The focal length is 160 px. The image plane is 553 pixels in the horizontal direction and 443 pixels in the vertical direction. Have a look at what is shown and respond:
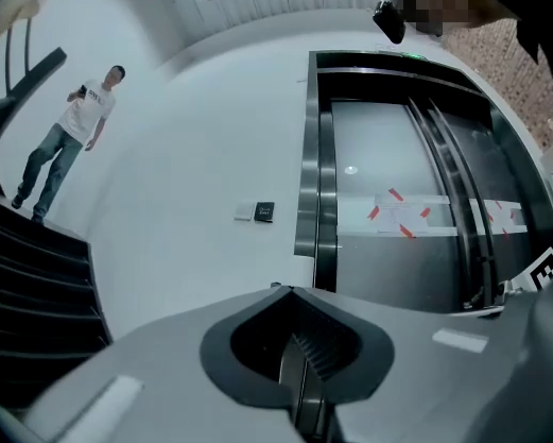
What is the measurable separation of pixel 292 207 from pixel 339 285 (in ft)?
1.407

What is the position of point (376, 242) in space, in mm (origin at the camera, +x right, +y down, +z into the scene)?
(493, 114, 711)

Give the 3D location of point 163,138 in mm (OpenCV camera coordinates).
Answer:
(-1059, -740, 1215)

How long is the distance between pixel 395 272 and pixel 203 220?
98.3 cm

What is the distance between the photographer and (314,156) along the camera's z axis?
0.693 metres

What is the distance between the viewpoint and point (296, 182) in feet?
2.364

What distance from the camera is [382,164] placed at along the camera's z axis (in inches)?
32.36

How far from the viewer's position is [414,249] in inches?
25.27

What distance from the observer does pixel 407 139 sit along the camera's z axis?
825 mm

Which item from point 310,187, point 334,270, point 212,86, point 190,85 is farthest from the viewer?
point 190,85

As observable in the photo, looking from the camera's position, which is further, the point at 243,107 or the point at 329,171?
the point at 243,107

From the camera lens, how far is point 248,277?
2.103 ft

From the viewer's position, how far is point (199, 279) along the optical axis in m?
0.691

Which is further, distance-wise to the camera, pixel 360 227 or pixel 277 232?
pixel 360 227

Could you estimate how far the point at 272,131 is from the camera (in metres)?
0.876

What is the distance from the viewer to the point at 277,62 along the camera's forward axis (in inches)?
50.80

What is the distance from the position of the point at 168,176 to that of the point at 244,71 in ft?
4.812

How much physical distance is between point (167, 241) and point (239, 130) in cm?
81.5

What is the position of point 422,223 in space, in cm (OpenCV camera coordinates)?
(77.6, 2.8, 66.0)

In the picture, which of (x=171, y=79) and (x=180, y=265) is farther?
(x=171, y=79)

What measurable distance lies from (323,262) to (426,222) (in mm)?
609

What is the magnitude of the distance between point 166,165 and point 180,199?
1.407 feet

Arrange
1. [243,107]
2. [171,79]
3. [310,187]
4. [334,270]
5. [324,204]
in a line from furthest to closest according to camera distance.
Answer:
[171,79] → [243,107] → [324,204] → [334,270] → [310,187]
